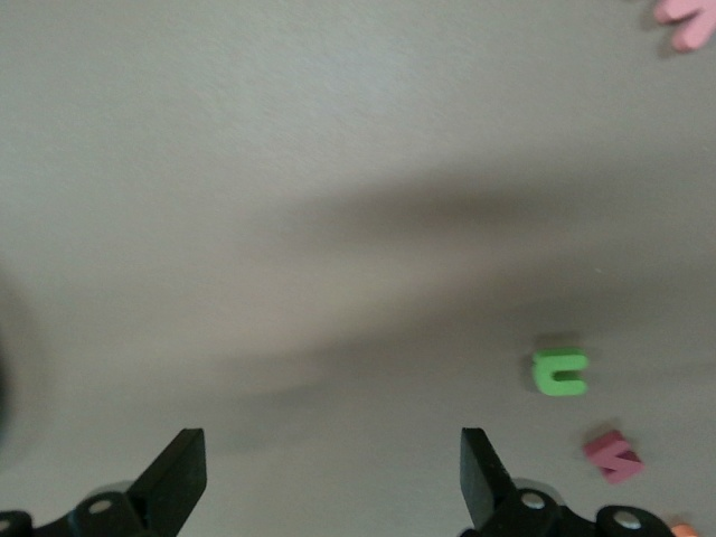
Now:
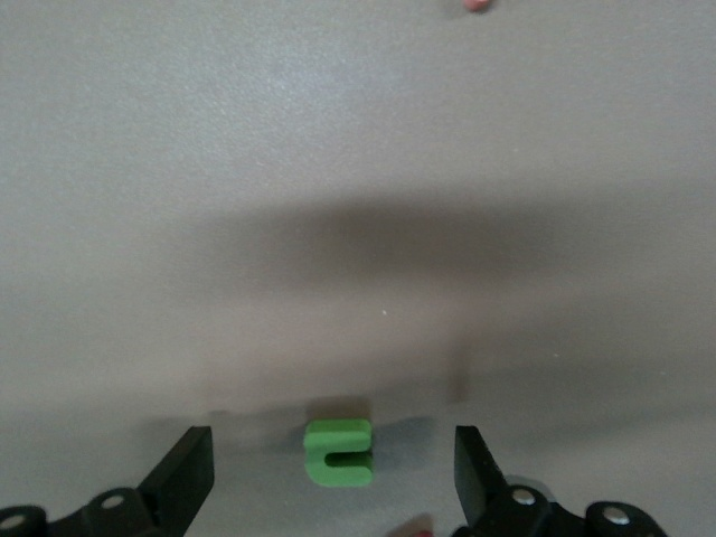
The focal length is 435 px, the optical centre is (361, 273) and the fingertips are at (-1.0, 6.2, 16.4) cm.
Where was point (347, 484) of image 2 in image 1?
[568, 393]
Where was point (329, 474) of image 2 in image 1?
[555, 386]
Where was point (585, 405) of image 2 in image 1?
out of view
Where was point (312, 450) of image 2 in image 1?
[542, 369]
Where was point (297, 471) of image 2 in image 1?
[525, 387]
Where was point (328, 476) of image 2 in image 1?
[554, 387]
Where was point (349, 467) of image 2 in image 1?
[569, 380]
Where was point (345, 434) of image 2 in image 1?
[568, 356]
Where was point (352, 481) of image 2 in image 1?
[572, 391]
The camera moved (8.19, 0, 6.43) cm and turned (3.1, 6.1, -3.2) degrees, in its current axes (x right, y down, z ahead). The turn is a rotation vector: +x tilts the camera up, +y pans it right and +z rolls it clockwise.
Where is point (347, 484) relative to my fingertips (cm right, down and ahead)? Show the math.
Same point in image 1: (568, 393)
Lens distortion: small
Without the rotation = (568, 393) rotated by (-3.1, -6.1, 3.2) degrees = (509, 423)
Parallax in x = 509 - 347 = 162 px
Pixels from centre = 509 - 361 = 148 px
Depth = (focal length * move right - pixels from centre * move ahead) / parallax = (435 * 8.19 - 148 * 6.43) / 162 = (3562.65 - 951.64) / 162 = 2611.01 / 162 = 16.1 cm
Right of the camera = (x - centre x) * depth / focal length = (347 - 361) * 16.1 / 435 = -0.5 cm
Down from the camera = (y - centre y) * depth / focal length = (484 - 273) * 16.1 / 435 = 7.8 cm
Offset = (right, down, depth) - fingertips = (-0.5, 7.8, 16.1) - (-1.0, 6.2, 16.4) = (0.5, 1.6, -0.3) cm
If I closed now, would that point be between the fingertips? maybe
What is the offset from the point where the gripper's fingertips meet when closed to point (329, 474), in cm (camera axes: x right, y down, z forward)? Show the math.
Same point in image 1: (555, 386)
Lens distortion: small
Without the rotation = (555, 386) rotated by (-3.1, -6.1, 3.2) degrees = (497, 416)
Parallax in x = 497 - 329 = 168 px
Pixels from centre = 497 - 361 = 136 px
Depth = (focal length * move right - pixels from centre * move ahead) / parallax = (435 * 8.19 - 136 * 6.43) / 168 = (3562.65 - 874.48) / 168 = 2688.17 / 168 = 16.0 cm
Right of the camera = (x - centre x) * depth / focal length = (329 - 361) * 16.0 / 435 = -1.2 cm
Down from the camera = (y - centre y) * depth / focal length = (474 - 273) * 16.0 / 435 = 7.4 cm
Offset = (right, down, depth) - fingertips = (-1.2, 7.4, 16.0) - (-1.0, 6.2, 16.4) = (-0.2, 1.2, -0.4) cm
If I closed now, would that point be between the fingertips? maybe
